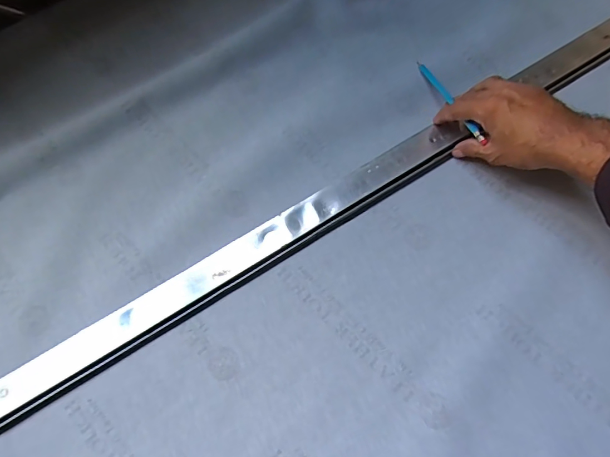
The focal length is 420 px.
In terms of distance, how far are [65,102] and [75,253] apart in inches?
8.70

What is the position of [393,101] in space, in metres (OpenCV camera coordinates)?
(0.116, -0.166, 0.541)

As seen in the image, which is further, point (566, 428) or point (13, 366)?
point (13, 366)

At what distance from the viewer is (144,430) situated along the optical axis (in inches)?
16.41

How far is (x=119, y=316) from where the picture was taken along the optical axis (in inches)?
17.60

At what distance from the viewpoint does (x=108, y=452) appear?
1.348ft

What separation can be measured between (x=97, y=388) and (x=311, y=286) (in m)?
0.250

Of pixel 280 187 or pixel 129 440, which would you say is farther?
pixel 280 187

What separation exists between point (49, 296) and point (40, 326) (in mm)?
33

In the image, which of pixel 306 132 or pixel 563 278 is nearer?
pixel 563 278

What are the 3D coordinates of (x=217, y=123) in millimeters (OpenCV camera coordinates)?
(-115, -139, 549)

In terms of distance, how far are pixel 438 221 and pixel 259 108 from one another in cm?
27.3

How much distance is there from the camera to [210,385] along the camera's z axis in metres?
0.430

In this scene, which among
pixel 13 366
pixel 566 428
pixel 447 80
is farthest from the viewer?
pixel 447 80

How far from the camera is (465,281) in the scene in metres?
0.457

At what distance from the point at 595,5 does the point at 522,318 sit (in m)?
0.467

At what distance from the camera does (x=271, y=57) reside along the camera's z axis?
578mm

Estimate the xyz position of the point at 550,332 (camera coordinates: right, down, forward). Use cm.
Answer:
(25.7, 10.9, 43.4)

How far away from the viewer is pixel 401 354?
0.433 meters

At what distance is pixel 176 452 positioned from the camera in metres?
0.408

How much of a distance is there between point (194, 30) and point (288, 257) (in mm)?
390

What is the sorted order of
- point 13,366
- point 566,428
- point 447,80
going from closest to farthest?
point 566,428, point 13,366, point 447,80

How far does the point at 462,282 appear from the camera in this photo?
1.499 feet
